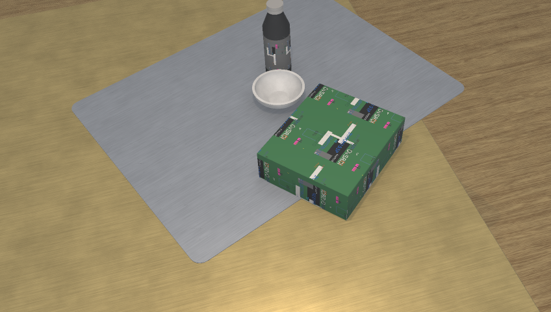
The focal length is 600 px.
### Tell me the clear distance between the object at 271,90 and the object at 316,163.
about 0.03 m

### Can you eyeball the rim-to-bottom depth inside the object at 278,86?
about 0.03 m

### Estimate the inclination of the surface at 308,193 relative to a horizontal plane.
about 90 deg

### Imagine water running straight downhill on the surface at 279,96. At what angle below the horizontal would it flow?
about 0 deg

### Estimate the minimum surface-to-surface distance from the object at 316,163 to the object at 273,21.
about 0.11 m

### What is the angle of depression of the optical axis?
about 49 deg

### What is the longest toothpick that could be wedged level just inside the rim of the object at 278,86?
about 0.09 m

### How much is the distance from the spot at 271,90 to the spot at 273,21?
about 0.13 m

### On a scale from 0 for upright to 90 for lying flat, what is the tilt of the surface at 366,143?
about 90 deg

